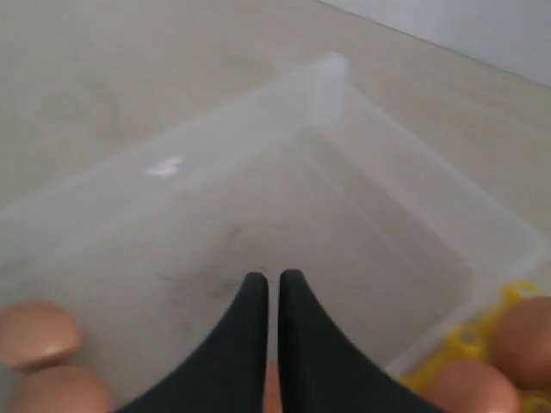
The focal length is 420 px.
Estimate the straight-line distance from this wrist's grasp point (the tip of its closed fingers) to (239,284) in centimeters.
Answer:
20.9

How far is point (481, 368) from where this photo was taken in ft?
0.715

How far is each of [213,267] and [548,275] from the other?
24.7cm

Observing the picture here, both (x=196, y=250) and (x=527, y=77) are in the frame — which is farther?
(x=527, y=77)

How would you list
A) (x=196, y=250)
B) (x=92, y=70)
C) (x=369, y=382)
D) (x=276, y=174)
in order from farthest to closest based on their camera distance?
(x=92, y=70)
(x=276, y=174)
(x=196, y=250)
(x=369, y=382)

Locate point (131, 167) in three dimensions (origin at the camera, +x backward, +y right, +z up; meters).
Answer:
(-0.339, -0.113, 0.016)

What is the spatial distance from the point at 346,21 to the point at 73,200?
0.408m

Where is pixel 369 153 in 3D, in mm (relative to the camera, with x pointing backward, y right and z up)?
(-384, 87, 31)

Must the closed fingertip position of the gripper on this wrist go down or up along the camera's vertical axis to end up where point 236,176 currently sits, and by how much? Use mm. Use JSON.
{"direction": "up", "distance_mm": 42}

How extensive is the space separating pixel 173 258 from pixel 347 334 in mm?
147

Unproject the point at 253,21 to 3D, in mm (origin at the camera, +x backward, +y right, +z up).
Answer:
(-579, -27, 225)

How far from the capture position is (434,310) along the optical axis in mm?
299

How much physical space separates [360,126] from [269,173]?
0.303 ft

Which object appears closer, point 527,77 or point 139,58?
point 527,77

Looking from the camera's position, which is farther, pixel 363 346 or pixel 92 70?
pixel 92 70

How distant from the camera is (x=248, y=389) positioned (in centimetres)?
6.6

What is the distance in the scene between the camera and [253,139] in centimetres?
40.3

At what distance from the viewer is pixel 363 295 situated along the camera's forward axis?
0.310m

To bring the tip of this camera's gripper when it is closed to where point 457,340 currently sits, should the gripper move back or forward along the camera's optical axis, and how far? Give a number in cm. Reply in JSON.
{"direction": "forward", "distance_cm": 13.4}

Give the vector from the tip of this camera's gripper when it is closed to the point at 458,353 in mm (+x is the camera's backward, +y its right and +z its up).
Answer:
(-129, 108, -64)

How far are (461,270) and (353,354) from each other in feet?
0.884

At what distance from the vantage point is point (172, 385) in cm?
6.8

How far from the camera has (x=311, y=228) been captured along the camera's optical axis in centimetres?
35.0

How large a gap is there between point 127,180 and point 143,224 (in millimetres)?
44

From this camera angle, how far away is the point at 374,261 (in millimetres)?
327

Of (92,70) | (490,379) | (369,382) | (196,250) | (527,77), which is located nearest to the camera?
(369,382)

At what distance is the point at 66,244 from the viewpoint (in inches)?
13.65
